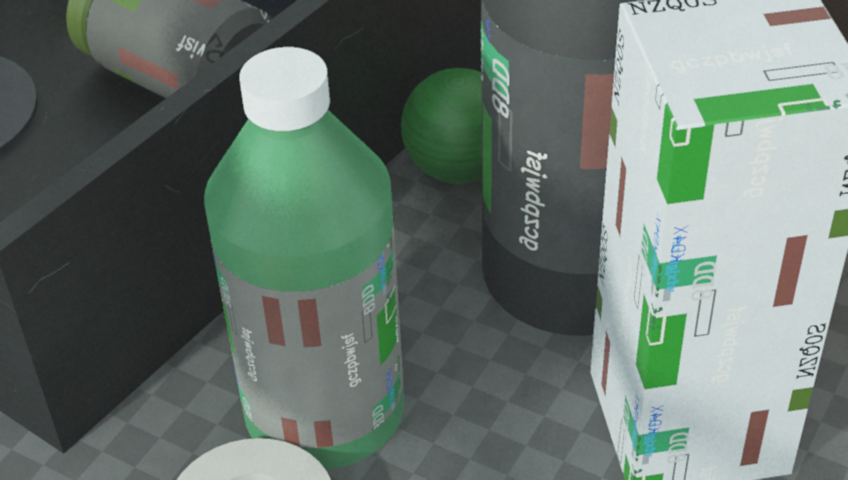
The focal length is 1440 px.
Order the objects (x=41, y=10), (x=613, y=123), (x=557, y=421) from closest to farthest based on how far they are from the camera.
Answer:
1. (x=613, y=123)
2. (x=557, y=421)
3. (x=41, y=10)

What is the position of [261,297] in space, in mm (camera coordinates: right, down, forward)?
(-60, 21, 529)

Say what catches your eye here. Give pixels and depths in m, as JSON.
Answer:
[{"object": "bottle", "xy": [307, 267], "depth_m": 0.515}]

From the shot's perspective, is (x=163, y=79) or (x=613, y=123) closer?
(x=613, y=123)

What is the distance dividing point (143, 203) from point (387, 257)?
0.110 m

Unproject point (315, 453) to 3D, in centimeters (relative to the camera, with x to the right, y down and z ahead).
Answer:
(-4.5, 8.8, 59.1)

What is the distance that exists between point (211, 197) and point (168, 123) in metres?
0.062

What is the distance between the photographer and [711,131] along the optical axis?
449 millimetres

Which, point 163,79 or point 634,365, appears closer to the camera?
point 634,365

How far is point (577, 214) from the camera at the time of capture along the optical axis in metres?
0.595

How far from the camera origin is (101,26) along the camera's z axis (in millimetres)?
745

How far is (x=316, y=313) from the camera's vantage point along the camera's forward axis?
532 millimetres

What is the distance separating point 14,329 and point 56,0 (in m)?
0.337

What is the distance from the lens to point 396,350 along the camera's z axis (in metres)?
0.585

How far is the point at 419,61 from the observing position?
71.9 cm

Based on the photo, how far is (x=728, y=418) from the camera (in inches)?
21.88

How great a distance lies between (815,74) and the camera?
462 mm

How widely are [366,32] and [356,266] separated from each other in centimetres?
17.7
